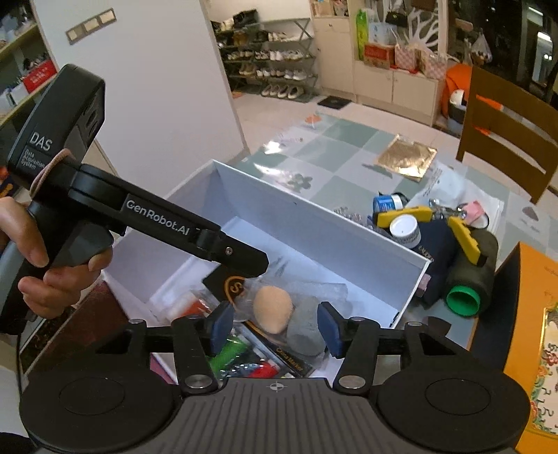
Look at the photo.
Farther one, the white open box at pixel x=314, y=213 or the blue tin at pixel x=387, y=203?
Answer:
The blue tin
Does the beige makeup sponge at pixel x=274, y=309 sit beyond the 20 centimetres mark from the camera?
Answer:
Yes
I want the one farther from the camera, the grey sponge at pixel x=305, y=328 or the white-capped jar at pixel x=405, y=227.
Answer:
The white-capped jar
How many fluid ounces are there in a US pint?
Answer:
There are 16 US fluid ounces in a US pint.
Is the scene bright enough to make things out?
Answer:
Yes, it's well lit.
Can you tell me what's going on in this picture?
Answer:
A black hand-held gripper is held over an open container of assorted items on a cluttered table, with a shoe rack and a wooden chair in the background.
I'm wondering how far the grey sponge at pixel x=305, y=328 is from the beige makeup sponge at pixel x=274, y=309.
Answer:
~3.7 centimetres
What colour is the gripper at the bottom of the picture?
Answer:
Black.
